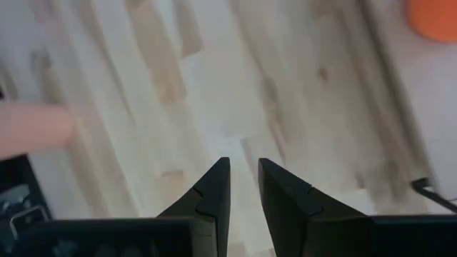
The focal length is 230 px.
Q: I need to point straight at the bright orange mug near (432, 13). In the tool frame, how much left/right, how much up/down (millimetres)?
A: Shift 171 mm right and 78 mm up.
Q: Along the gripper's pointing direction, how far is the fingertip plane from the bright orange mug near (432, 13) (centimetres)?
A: I'd say 13.2 cm.
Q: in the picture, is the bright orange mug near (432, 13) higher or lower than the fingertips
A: The bright orange mug near (432, 13) is higher in the picture.
